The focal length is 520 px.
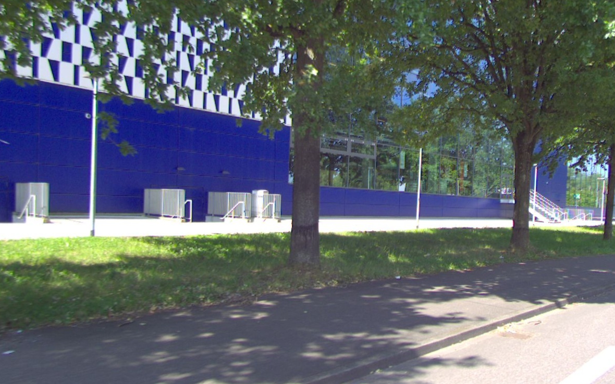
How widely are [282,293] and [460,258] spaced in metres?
7.38

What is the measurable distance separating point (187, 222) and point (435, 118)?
10324 mm

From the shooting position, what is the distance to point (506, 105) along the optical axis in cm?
1448

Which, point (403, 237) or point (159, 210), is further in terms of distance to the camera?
point (159, 210)

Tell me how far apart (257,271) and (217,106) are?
16707mm

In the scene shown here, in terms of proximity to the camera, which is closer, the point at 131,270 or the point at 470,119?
the point at 131,270

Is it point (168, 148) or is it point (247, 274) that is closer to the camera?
point (247, 274)

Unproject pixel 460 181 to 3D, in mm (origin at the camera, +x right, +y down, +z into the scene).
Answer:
(16874, -1137, 56366)

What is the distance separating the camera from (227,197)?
77.1 feet

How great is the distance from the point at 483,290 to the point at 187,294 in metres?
5.19

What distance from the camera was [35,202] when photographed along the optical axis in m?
17.3

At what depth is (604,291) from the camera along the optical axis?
10.1 m

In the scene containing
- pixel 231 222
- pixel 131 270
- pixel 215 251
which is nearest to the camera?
pixel 131 270

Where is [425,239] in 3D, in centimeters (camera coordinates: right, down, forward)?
(439, 171, 1903)

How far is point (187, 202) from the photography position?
935 inches

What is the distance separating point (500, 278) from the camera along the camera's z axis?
35.3 feet

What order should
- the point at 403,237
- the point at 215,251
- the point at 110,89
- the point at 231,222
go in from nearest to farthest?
the point at 110,89, the point at 215,251, the point at 403,237, the point at 231,222

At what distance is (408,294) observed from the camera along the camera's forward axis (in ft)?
27.7

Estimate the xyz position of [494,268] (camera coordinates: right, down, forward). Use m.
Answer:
(4.69, 1.83, 12.66)

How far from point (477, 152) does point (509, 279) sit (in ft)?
177

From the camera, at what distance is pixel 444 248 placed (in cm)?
1639

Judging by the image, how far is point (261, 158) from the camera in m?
26.8

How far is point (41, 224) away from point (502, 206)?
3982cm
